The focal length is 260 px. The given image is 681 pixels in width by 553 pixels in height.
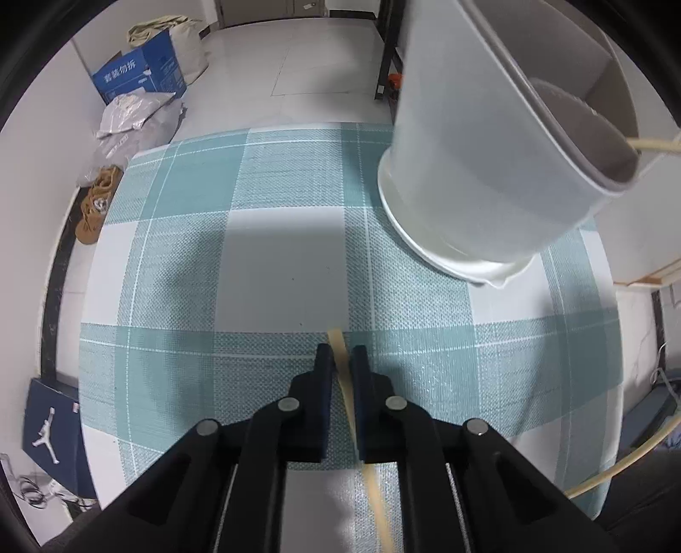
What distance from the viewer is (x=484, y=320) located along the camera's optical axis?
0.457 feet

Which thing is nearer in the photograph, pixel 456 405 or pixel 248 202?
pixel 456 405

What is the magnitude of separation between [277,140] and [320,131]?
3.3 cm

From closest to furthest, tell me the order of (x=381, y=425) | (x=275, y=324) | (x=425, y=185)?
(x=381, y=425) → (x=425, y=185) → (x=275, y=324)

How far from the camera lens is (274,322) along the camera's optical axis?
0.435ft

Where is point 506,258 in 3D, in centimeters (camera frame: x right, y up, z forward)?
(8.7, 1.7, 11.7)

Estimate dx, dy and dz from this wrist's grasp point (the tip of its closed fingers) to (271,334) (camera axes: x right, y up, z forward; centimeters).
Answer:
(-3.5, 1.2, 0.0)

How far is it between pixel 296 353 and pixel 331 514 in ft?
0.308

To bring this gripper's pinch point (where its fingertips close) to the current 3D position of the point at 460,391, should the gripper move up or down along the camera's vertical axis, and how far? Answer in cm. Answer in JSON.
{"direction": "down", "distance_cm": 2.1}

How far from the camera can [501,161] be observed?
0.219ft

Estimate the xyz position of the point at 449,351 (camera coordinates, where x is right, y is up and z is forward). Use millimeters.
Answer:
(60, -33, 133)

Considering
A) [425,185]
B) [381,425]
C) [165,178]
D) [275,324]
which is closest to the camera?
[381,425]

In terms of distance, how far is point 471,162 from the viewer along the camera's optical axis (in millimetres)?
76

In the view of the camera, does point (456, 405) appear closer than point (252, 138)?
Yes

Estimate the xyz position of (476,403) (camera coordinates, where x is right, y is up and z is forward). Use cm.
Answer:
(7.7, -6.4, 12.5)

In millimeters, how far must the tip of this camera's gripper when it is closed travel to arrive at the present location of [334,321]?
19

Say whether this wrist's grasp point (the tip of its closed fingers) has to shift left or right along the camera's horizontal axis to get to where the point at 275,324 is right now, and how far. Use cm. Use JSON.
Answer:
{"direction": "left", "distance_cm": 3.3}

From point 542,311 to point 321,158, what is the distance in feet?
0.619

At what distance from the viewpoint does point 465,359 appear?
0.434ft

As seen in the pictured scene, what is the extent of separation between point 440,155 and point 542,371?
15.1cm

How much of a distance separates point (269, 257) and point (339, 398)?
0.084 m

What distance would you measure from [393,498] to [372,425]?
85 millimetres

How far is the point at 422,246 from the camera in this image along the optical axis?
13.9cm

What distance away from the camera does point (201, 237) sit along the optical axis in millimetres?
143

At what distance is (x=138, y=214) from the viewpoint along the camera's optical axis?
0.145 m

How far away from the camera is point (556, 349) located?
135 mm

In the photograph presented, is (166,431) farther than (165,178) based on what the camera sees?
No
